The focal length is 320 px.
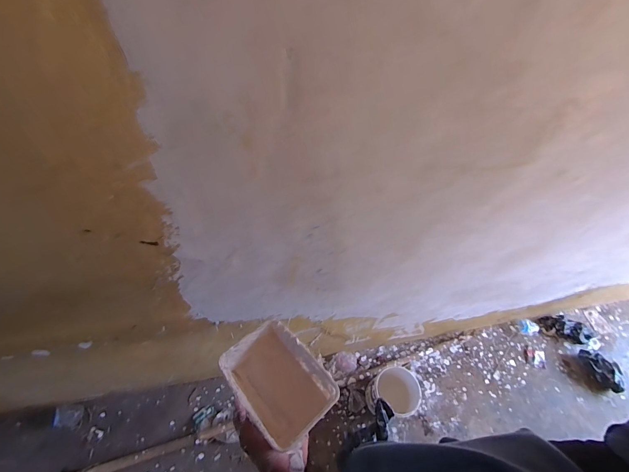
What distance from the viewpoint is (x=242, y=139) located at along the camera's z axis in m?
0.399

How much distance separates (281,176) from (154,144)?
0.166 meters

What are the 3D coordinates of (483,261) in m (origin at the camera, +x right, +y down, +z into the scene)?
(0.482, 0.073, 0.925)

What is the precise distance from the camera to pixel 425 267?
0.874 m

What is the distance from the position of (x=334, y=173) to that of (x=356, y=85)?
0.140m

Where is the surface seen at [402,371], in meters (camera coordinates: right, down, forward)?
(0.357, 0.551, 1.318)

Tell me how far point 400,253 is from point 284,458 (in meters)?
0.494

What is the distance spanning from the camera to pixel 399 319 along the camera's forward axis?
122.0 centimetres

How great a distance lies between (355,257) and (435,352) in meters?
1.028

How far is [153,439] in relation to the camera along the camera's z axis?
1202 mm

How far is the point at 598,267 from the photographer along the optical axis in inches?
47.15

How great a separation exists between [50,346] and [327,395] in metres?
0.785

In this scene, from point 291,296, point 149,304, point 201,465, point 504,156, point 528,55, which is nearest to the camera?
point 528,55

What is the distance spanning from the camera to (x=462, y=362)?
150.2 centimetres

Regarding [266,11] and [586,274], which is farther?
[586,274]

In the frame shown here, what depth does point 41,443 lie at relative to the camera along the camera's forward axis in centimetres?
118.4

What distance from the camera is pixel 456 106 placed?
459 mm

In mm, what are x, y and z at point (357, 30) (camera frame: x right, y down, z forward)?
(44, -210, 331)

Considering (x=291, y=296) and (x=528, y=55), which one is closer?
(x=528, y=55)

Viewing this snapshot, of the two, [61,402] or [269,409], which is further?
[61,402]

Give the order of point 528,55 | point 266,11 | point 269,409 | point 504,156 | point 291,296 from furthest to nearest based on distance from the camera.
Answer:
point 291,296, point 504,156, point 269,409, point 528,55, point 266,11

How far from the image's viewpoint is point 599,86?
0.466 metres

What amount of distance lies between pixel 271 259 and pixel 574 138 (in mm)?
573
